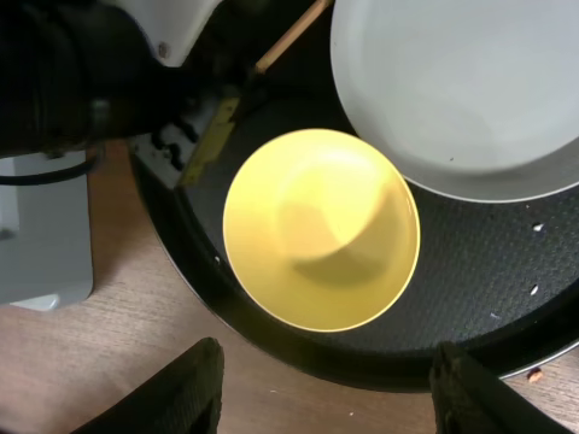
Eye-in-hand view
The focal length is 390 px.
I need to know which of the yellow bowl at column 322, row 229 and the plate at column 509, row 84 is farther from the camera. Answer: The yellow bowl
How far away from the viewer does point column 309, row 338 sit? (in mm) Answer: Approximately 290mm
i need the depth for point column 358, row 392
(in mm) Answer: Approximately 287mm
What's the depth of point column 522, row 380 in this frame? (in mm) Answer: Approximately 241mm
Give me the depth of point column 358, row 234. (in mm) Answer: Approximately 265mm
